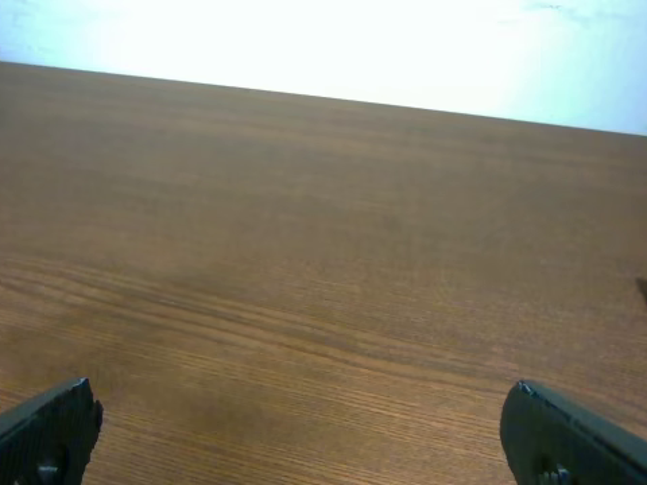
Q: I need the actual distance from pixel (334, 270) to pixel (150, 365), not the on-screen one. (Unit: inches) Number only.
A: 6.0
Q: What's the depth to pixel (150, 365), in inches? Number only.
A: 10.5
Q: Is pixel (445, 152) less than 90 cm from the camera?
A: yes
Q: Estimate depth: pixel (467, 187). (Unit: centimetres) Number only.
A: 44.9
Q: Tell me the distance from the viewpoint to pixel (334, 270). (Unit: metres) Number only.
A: 0.346
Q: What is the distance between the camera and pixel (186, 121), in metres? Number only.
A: 0.528
